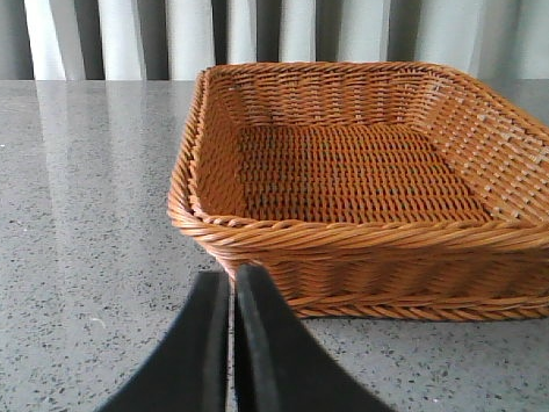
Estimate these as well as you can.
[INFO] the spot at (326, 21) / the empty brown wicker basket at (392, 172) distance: 14 inches
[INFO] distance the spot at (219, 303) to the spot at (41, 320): 9 inches
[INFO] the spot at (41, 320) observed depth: 12 inches
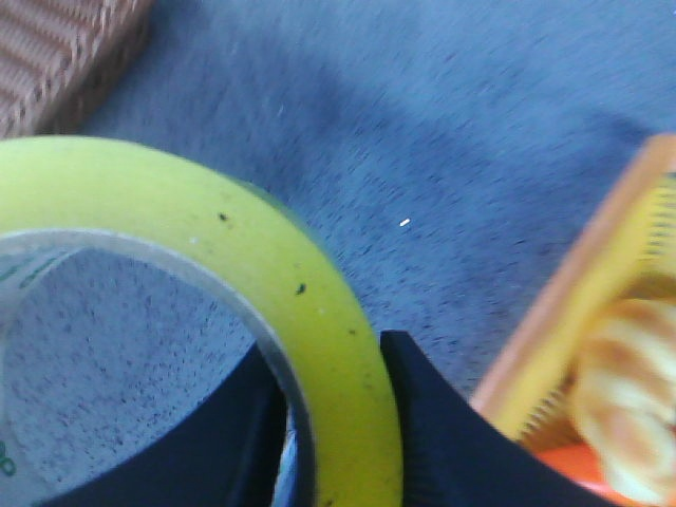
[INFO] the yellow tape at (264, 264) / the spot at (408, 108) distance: 10 inches
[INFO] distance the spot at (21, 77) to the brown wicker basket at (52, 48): 1 inch
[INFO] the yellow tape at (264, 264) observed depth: 3 inches
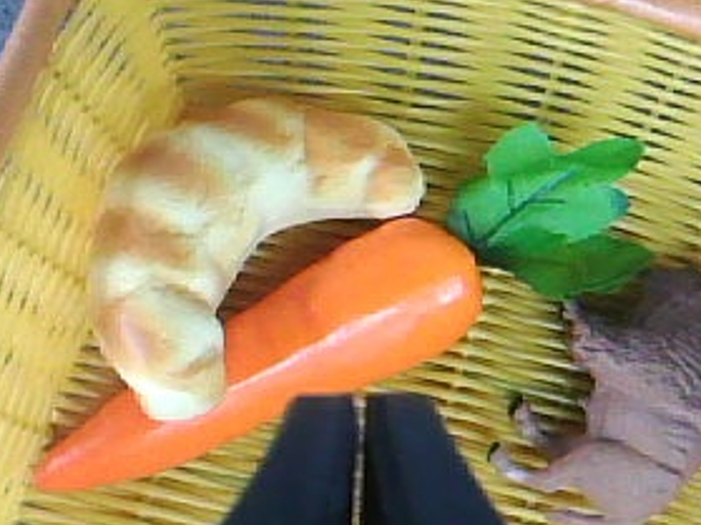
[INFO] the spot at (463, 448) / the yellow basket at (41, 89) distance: 6 inches
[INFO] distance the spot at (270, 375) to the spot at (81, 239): 3 inches
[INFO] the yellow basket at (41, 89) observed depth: 13 inches
